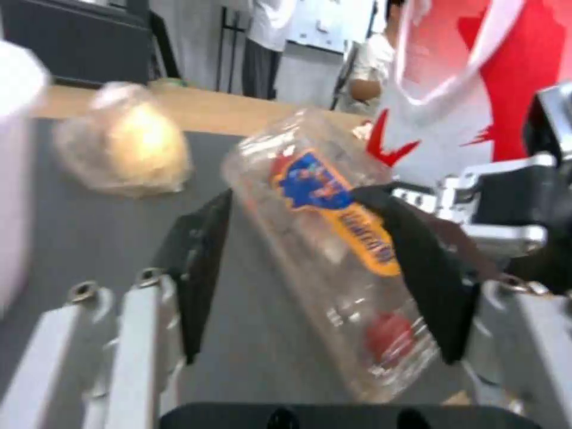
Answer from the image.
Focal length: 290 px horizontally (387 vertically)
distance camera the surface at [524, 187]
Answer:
Around 5.6 in.
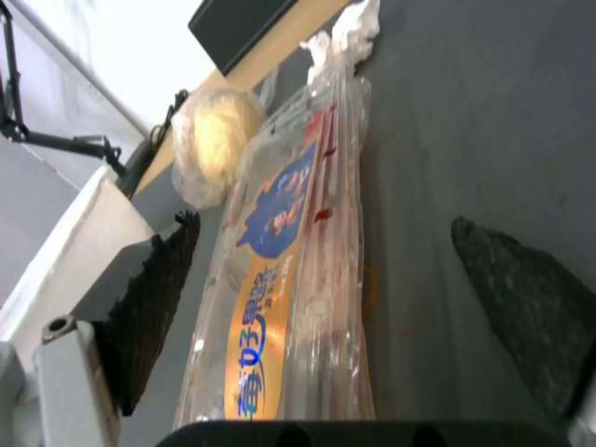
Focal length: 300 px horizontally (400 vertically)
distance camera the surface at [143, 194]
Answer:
Around 23.5 in.
